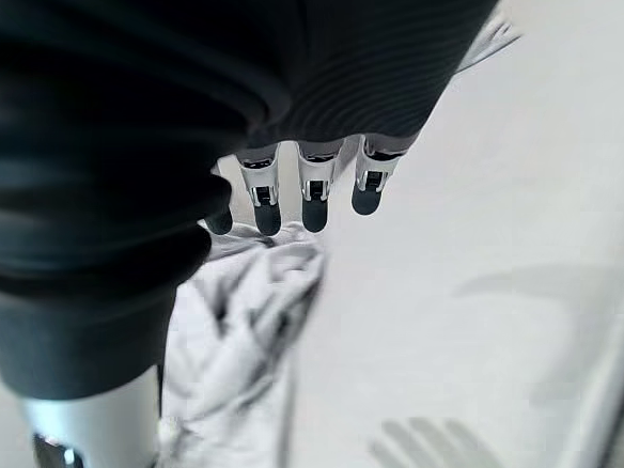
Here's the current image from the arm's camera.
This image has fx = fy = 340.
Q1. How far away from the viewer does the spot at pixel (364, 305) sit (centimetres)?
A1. about 35 cm

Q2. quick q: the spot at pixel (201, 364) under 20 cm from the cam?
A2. no

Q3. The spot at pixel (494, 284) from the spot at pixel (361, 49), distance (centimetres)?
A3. about 28 cm

